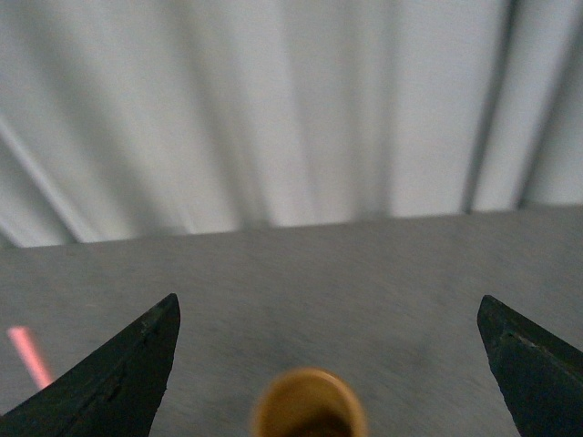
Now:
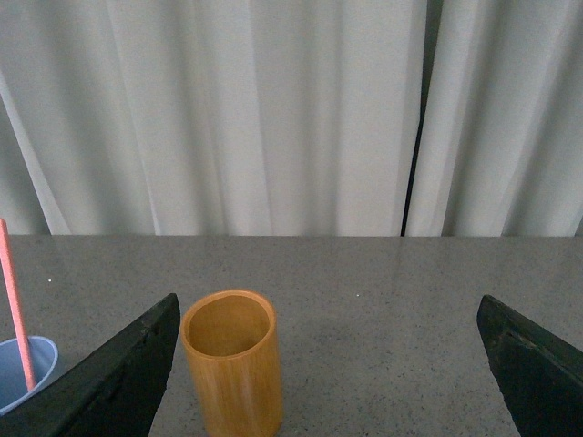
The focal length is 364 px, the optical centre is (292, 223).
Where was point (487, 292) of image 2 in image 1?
[582, 288]
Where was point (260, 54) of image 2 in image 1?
[290, 20]
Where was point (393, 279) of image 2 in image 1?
[465, 276]
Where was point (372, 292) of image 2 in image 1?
[443, 298]
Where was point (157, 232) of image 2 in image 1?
[191, 230]
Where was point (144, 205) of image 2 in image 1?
[172, 201]
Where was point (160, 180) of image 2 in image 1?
[186, 179]
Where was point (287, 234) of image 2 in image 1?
[334, 220]
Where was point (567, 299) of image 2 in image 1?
out of view
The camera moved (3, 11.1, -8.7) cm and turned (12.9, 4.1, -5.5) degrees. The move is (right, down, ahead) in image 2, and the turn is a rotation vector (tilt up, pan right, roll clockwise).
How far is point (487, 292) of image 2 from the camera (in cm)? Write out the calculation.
Match in image 1: (582, 288)
Lens distortion: small
With the camera's turn undone = (582, 288) rotated by (-12.9, -4.1, 5.5) degrees = (550, 399)
Shift in y = 399 - 292 = 107 px
Pixels from centre = 399 - 223 = 176 px
Depth = (focal length * move down - pixels from centre * move ahead) / shift = (364 * 11.1 - 176 * (-8.7)) / 107 = (4040.4 - (-1531.2)) / 107 = 5571.6 / 107 = 52.1 cm
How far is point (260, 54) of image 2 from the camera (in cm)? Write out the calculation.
Match in image 1: (290, 20)
Lens distortion: small
With the camera's turn undone = (290, 20) rotated by (-12.9, -4.1, 5.5) degrees = (279, 116)
Shift in y = 116 - 54 = 62 px
Pixels from centre = 116 - 223 = -107 px
Depth = (focal length * move down - pixels from centre * move ahead) / shift = (364 * 11.1 - (-107) * (-8.7)) / 62 = (4040.4 - 930.9) / 62 = 3109.5 / 62 = 50.2 cm
